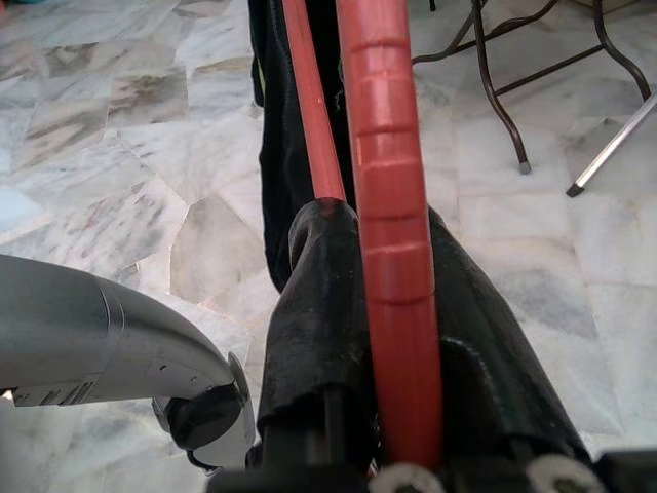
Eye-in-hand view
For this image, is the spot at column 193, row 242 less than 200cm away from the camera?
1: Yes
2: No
1
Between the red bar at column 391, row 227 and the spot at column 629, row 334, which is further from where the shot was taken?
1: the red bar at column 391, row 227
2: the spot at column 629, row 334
2
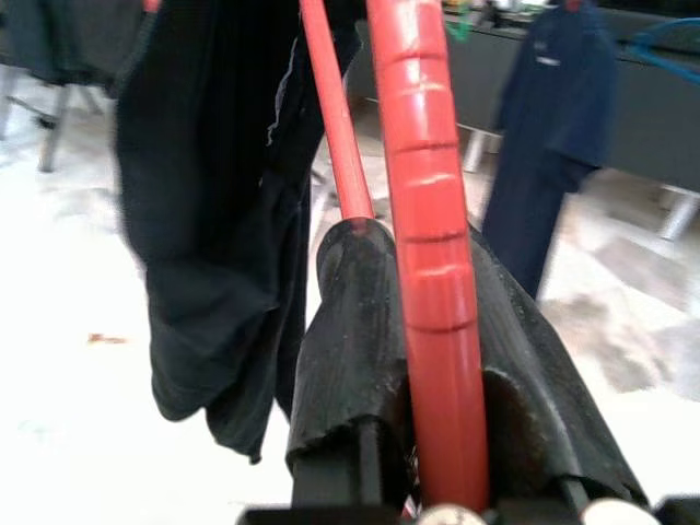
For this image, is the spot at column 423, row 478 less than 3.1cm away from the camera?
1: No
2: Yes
1
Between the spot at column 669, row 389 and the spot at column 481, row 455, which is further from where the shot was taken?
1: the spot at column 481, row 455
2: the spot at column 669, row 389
2
